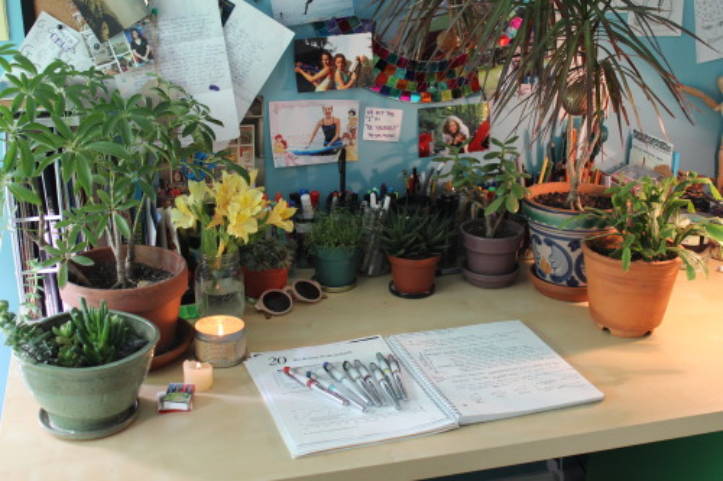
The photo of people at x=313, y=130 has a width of 0.15 meters.
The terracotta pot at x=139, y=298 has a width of 0.16 meters.
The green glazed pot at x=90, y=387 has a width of 0.18 meters.
